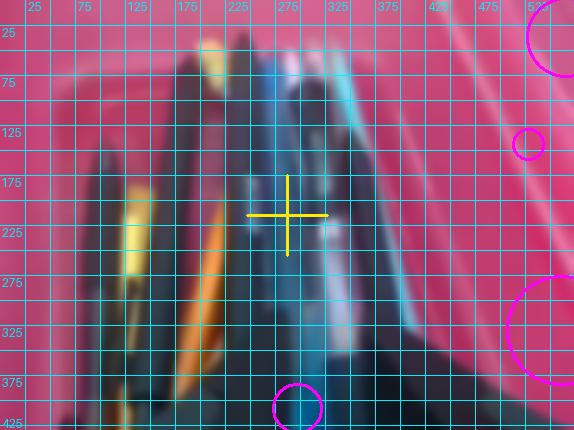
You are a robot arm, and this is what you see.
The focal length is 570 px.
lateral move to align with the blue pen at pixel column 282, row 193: Left by 0.01 m.
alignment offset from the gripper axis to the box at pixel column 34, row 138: Left by 0.09 m; up by 0.03 m.
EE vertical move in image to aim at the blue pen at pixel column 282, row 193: Up.
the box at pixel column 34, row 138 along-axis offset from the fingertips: 0.08 m.
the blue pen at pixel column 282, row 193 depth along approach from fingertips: 0.05 m.
